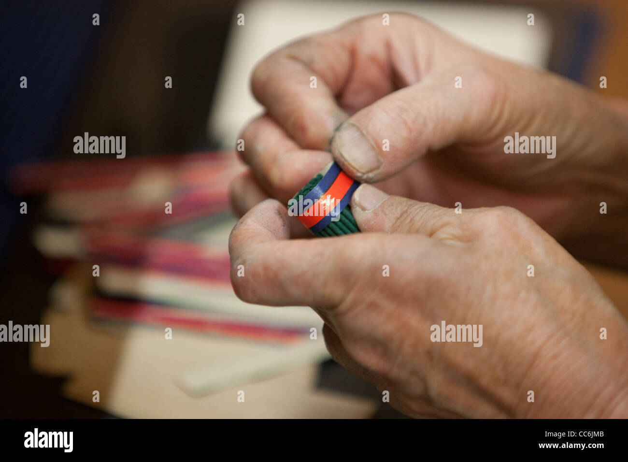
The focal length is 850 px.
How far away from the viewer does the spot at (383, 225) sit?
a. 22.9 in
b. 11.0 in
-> b
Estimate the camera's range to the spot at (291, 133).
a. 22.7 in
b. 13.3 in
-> b
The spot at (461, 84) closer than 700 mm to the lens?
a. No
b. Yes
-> b
